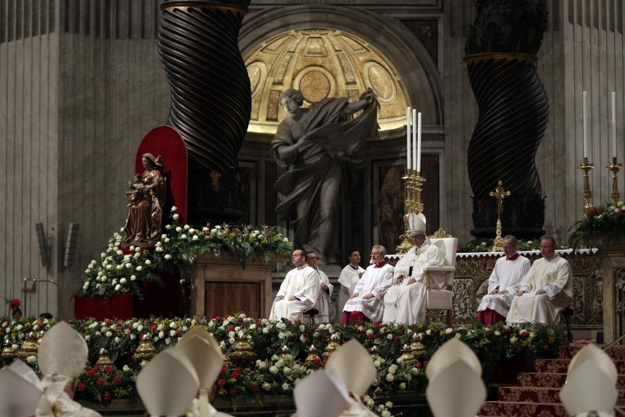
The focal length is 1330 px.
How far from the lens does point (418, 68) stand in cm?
2074

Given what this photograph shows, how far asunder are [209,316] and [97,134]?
27.4 ft

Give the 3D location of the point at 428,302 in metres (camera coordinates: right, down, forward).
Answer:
(1.20, 0.97, 13.73)

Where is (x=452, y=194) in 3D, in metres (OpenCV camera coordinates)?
(2.17, -0.22, 20.66)

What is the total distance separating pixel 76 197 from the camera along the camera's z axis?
2000cm

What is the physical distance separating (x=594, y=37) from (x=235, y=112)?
9.78m

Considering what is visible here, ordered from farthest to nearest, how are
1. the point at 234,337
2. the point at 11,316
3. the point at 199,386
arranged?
the point at 11,316
the point at 234,337
the point at 199,386

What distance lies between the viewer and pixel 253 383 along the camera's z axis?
10477 millimetres

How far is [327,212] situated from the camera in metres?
20.8

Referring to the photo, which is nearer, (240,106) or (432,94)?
(240,106)

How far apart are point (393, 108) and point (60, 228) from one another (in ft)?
18.5

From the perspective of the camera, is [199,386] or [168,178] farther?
[168,178]

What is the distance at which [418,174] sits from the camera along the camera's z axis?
15162 mm

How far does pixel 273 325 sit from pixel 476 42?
5932 mm

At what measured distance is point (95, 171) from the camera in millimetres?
20127

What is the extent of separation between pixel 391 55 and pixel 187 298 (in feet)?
30.7

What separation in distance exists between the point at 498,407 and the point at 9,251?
1169 cm

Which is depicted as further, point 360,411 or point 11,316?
point 11,316

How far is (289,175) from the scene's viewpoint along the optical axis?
2086 cm

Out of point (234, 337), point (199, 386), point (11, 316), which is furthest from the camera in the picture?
point (11, 316)

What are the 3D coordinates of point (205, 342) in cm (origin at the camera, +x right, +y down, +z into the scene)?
(-55, 68, 677)

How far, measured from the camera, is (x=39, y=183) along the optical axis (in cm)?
2013

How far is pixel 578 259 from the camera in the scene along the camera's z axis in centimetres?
1349
